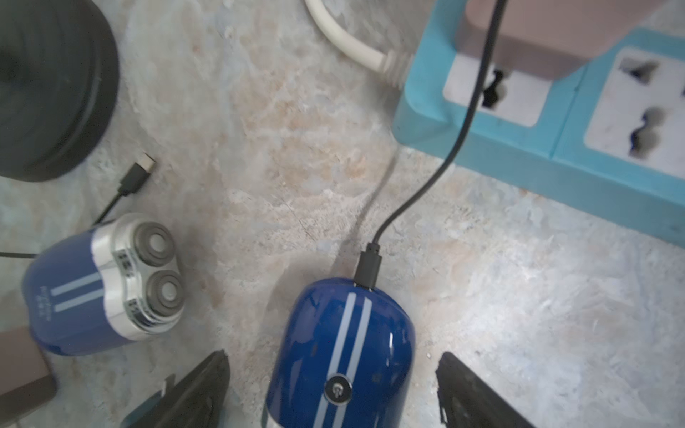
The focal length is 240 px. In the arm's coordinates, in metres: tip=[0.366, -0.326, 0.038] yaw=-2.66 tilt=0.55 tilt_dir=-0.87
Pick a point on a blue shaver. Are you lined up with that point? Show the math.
Blue shaver: at (345, 333)
Spot straight below the gripper: (332, 360)
Offset right in the image ≈ 0.006 m
Offset up in the image ≈ 0.013 m
Image right, in the arm's axes = (cos(yaw), sin(yaw)) = (cos(-2.66), sin(-2.66)) = (-0.886, -0.463)
Image up, in the arm's axes = (-sin(yaw), cos(yaw)) = (0.463, -0.886)
Move = offset right * image right + offset up * image up = 0.006 * (-0.886, -0.463) + 0.013 * (0.463, -0.886) = (0.001, -0.014) m
New position = tip + move = (0.366, -0.326) + (0.001, -0.014) = (0.367, -0.340) m
Length of the move = sqrt(0.001^2 + (-0.014)^2) = 0.014 m
Lined up (within 0.02 m)? 0.014 < 0.02, so yes
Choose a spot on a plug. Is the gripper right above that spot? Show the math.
Plug: at (368, 267)
Spot straight below the gripper: (332, 360)
Offset right in the image ≈ 0.014 m
Offset up in the image ≈ 0.034 m
Image right, in the arm's axes = (cos(yaw), sin(yaw)) = (cos(-2.66), sin(-2.66)) = (-0.886, -0.463)
Image up, in the arm's axes = (-sin(yaw), cos(yaw)) = (0.463, -0.886)
Move = offset right * image right + offset up * image up = 0.014 * (-0.886, -0.463) + 0.034 * (0.463, -0.886) = (0.003, -0.037) m
New position = tip + move = (0.366, -0.326) + (0.003, -0.037) = (0.369, -0.363) m
Length of the move = sqrt(0.003^2 + (-0.037)^2) = 0.037 m
Lined up (within 0.02 m)? 0.037 >= 0.02, so no
